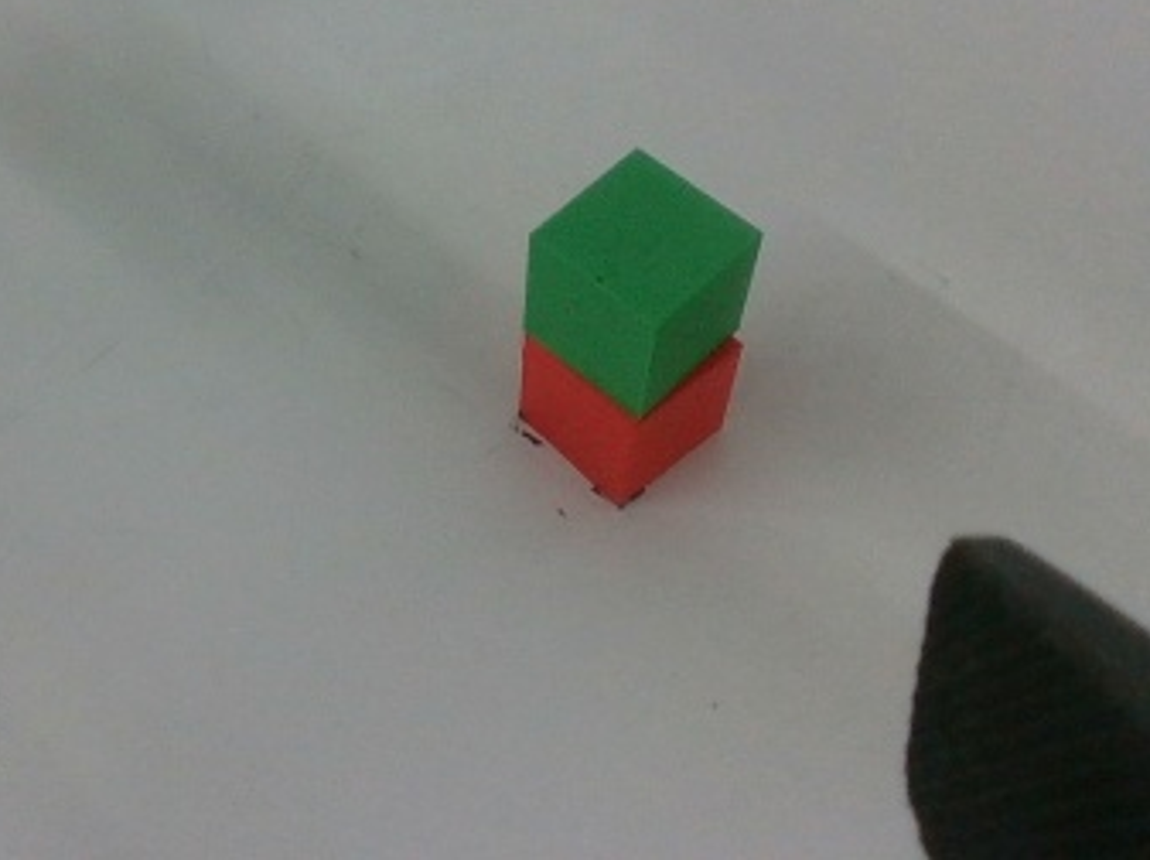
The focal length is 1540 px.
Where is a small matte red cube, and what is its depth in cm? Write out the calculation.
Position in the image: (619, 448)
Edges: (527, 421), (725, 421)
Span in the image = 725 - 527 = 198 px
Physical span ≈ 6.6 cm
Distance = focal length × physical span / span in the image = 1540 × 6.6 / 198 = 51.3 cm
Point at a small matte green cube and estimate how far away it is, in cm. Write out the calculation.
Position in the image: (643, 250)
Edges: (571, 363), (703, 193)
Span in the image = √((703 - 571)² + (363 - 193)²) = 215 px
Physical span ≈ 6.6 cm
Distance = focal length × physical span / span in the image = 1540 × 6.6 / 215 = 47.3 cm
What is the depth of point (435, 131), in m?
0.62
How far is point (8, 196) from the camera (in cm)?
61.2
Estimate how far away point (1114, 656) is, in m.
0.10
